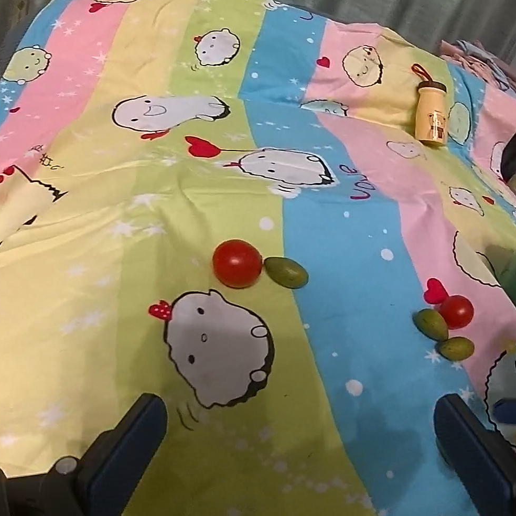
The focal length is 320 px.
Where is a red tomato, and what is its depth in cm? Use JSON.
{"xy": [237, 264], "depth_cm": 19.7}
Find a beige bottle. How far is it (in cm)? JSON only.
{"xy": [432, 112], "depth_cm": 52.2}
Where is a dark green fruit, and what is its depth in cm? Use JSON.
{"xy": [429, 320], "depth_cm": 23.0}
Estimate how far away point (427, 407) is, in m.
0.194
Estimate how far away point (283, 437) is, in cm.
15.8
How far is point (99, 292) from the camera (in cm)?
15.4
